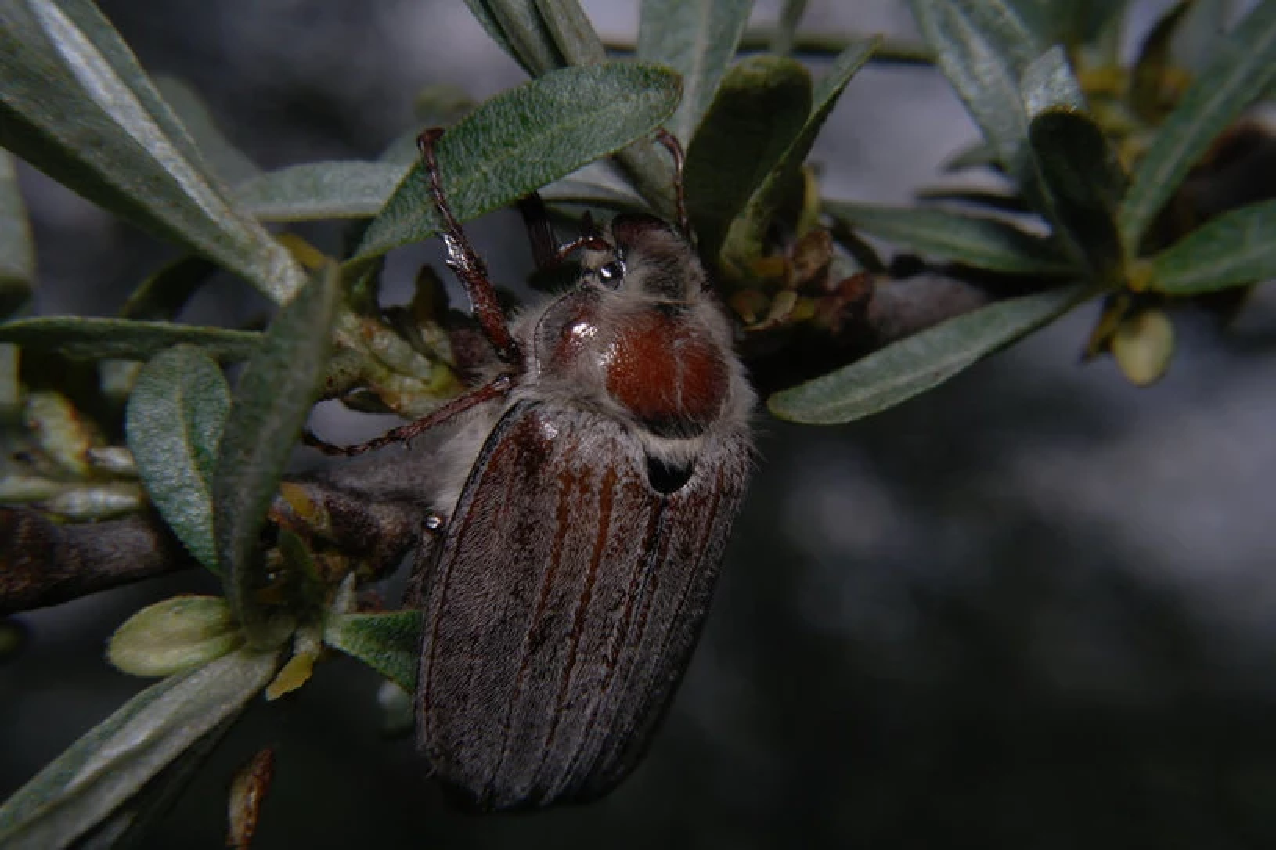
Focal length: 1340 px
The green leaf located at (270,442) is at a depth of 5.6 cm.
